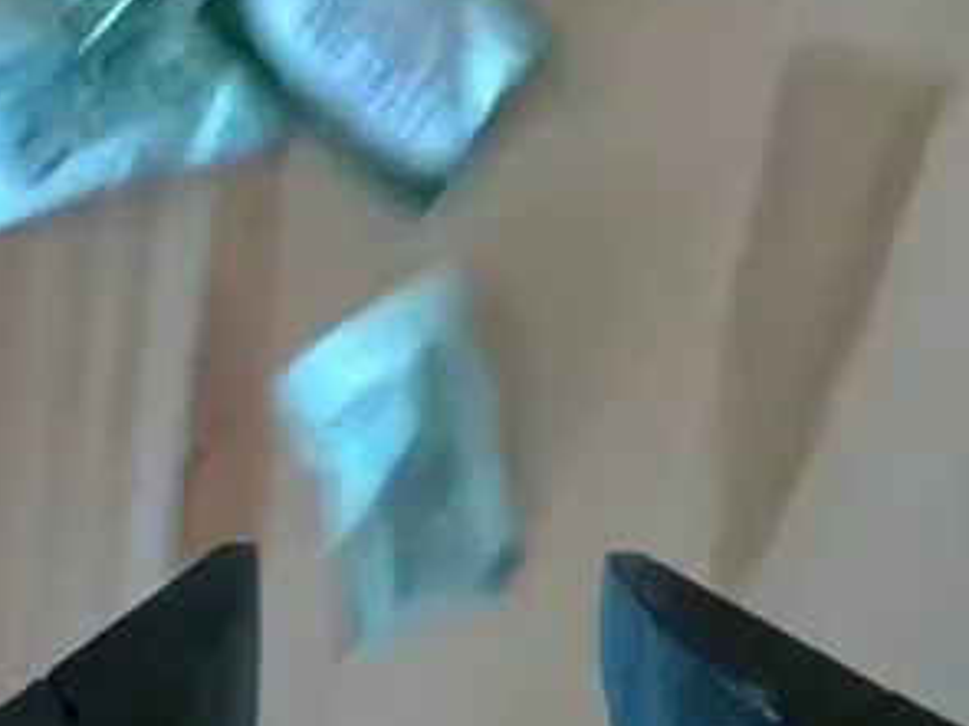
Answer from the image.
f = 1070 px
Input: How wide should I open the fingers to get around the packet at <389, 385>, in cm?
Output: The packet at <389, 385> has a width of 3.3 centimeters.
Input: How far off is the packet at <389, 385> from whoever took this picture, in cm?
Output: The packet at <389, 385> has a depth from the camera of 18.7 centimeters.
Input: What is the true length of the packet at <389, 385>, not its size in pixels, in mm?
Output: The true length of the packet at <389, 385>, not its pixel size, is 57 millimeters.
